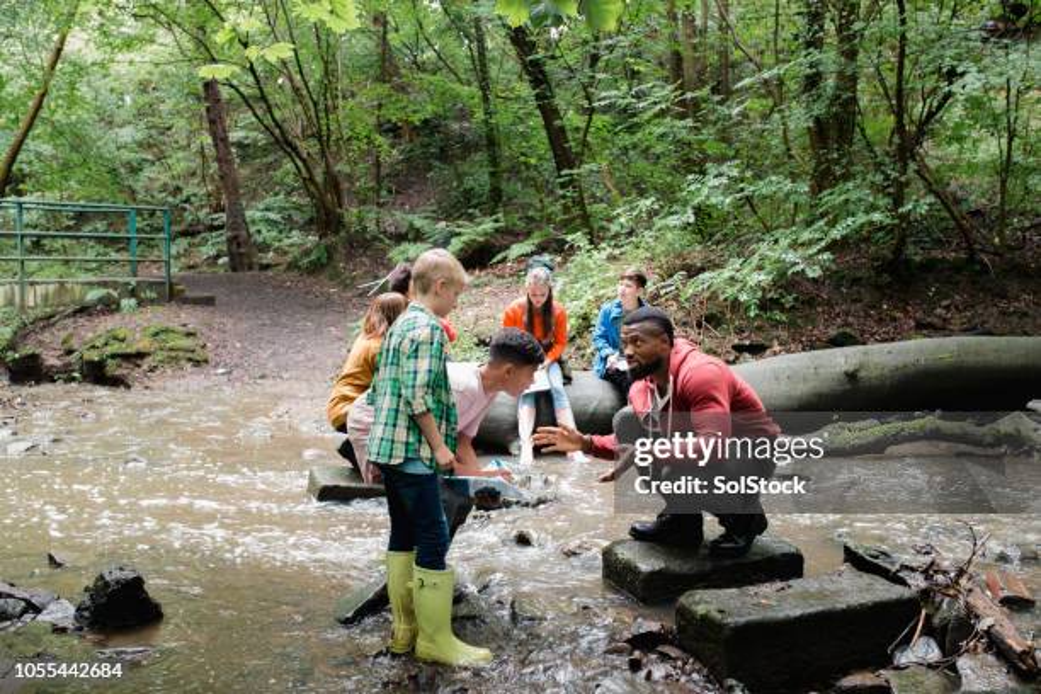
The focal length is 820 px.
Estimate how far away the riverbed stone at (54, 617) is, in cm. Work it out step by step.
Opposite edges: (36, 616), (75, 616)
True size ≈ 19.0 cm
Size in pixels = 75 - 36 = 39 px
Depth = focal length · true size / size in pixels = 820 · 19.0 / 39 = 399.5 cm
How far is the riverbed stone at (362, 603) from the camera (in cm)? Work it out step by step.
Opposite edges: (336, 620), (386, 589)
True size ≈ 29.5 cm
Size in pixels = √((386 - 336)² + (620 - 589)²) = 59 px
Depth = focal length · true size / size in pixels = 820 · 29.5 / 59 = 410.0 cm
